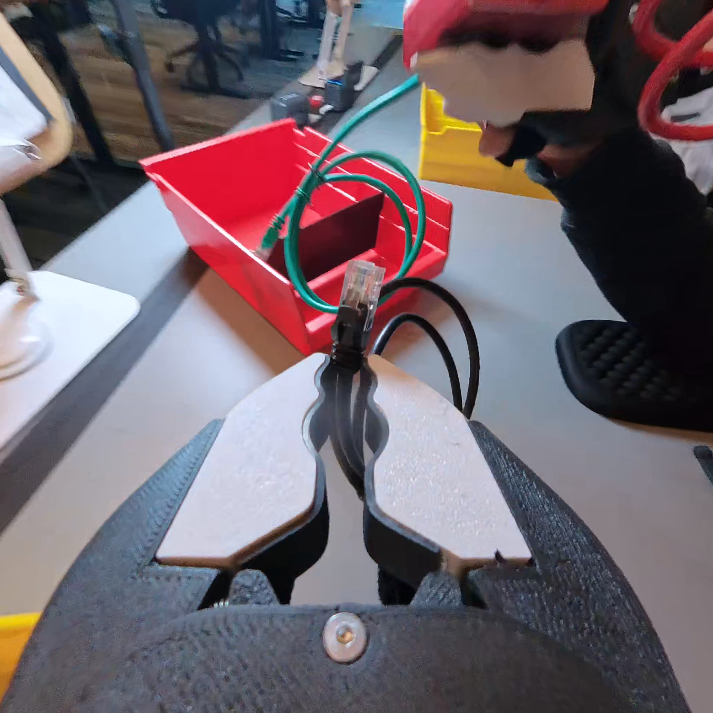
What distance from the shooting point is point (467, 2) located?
0.472 ft

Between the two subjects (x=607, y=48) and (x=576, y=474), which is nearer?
(x=607, y=48)

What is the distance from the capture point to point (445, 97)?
0.18 meters

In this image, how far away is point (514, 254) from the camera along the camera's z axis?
0.53m

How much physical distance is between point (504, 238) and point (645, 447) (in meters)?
0.34

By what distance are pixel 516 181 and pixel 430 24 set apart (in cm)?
55.9

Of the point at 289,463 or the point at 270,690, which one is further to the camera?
the point at 289,463

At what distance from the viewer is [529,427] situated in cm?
34.8

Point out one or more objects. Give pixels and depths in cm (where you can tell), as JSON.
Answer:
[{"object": "limp black ethernet cord", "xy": [473, 350]}, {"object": "red plastic bin", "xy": [241, 212], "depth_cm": 54.3}]

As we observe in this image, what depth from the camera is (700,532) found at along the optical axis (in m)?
0.29

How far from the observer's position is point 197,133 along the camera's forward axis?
250.6cm

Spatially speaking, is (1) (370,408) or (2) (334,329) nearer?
(1) (370,408)

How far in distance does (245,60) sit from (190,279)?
13.150ft

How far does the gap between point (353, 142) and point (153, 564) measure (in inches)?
33.93

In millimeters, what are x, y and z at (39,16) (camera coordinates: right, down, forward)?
(-1200, -1272, 1474)

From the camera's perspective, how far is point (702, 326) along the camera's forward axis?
0.34 m

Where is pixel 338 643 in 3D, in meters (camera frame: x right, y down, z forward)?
(-0.003, 0.041, 0.049)

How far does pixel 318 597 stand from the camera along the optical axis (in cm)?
24.8
